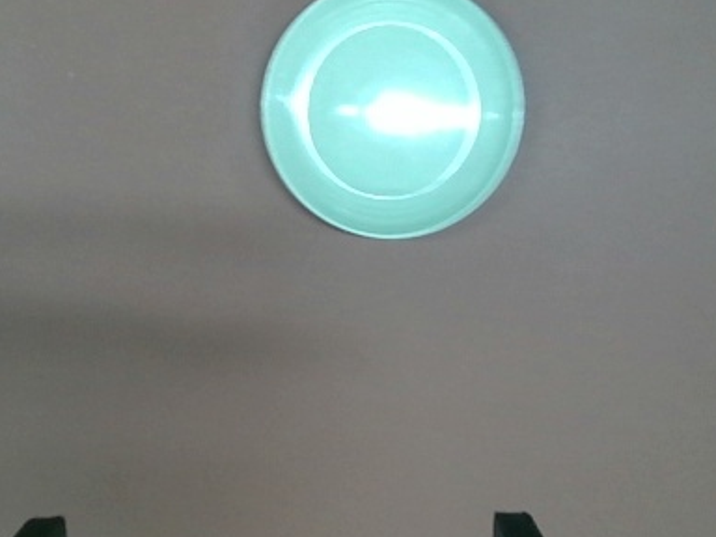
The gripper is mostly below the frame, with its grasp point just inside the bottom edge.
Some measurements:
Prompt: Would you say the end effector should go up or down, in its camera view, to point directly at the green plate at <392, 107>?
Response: Up, in the camera frame.

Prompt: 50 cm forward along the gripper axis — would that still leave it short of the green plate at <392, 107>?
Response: Nope

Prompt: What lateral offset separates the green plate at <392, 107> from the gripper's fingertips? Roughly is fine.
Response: I'd say 6 cm to the right.

